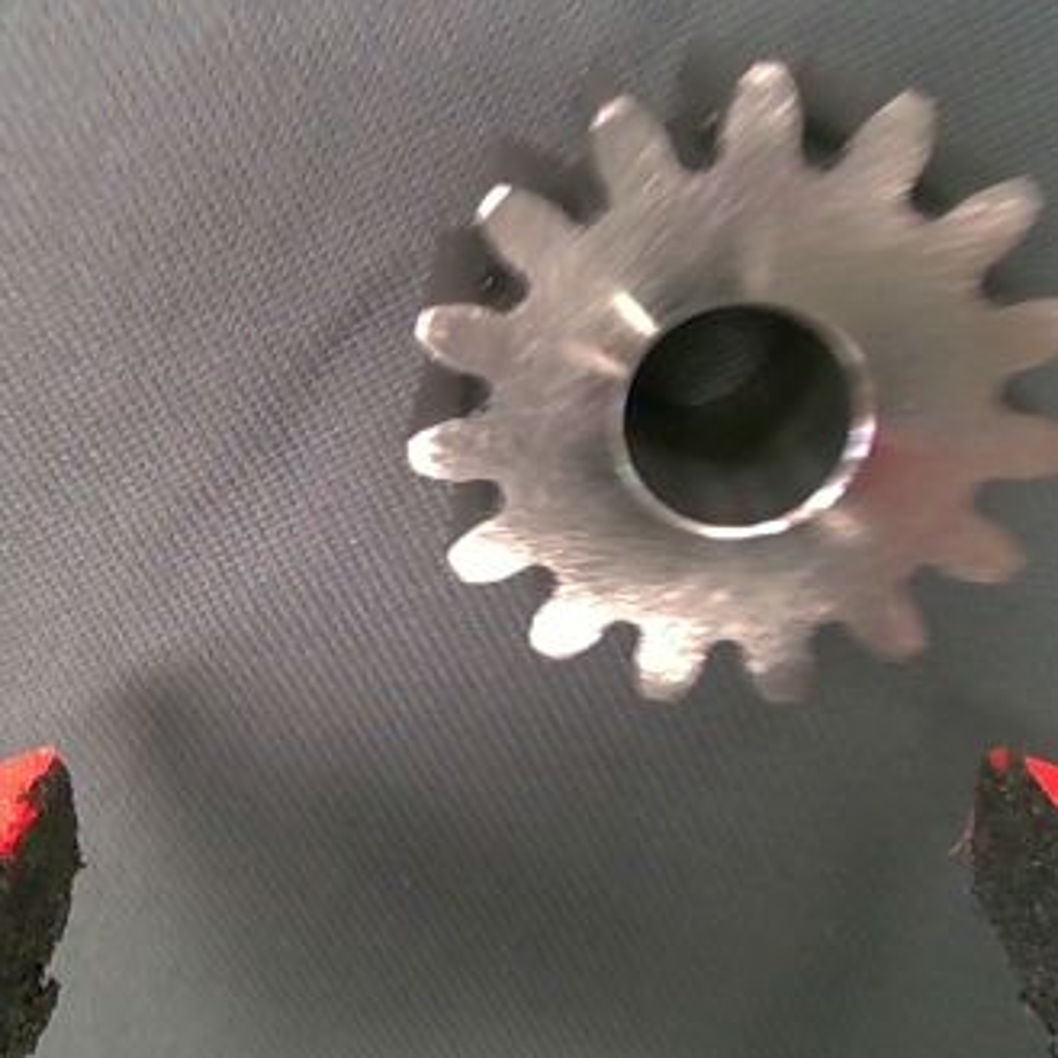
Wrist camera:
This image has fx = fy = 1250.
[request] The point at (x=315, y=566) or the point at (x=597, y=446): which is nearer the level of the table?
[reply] It's the point at (x=315, y=566).
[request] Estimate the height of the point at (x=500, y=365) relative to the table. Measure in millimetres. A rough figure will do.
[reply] Its height is 22 mm.
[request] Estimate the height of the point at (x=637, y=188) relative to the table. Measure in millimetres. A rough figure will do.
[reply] It's 23 mm up.
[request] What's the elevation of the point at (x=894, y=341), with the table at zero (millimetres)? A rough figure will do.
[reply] It's 22 mm up.
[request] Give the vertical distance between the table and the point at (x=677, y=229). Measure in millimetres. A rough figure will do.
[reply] It's 22 mm up.
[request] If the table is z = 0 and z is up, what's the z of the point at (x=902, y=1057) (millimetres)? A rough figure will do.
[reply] It's 0 mm up.
